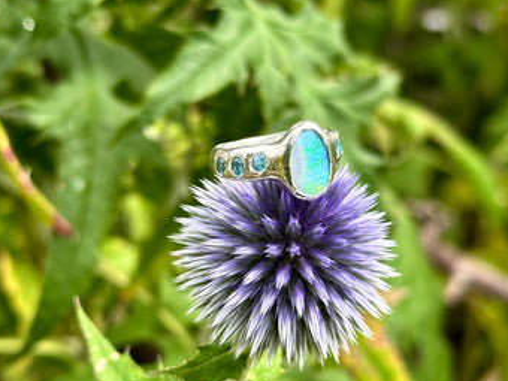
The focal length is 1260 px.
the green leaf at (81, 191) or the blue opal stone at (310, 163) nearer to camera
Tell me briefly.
Should be the blue opal stone.

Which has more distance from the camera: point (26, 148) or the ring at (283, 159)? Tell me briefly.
Point (26, 148) is farther.

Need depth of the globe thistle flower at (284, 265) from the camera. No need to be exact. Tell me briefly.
Somewhere near 21 cm.

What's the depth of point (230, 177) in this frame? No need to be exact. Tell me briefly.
The depth is 20 cm.

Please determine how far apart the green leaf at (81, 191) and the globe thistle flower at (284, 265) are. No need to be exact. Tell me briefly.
It's about 13 cm.

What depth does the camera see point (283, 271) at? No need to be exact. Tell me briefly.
It's roughly 21 cm from the lens.

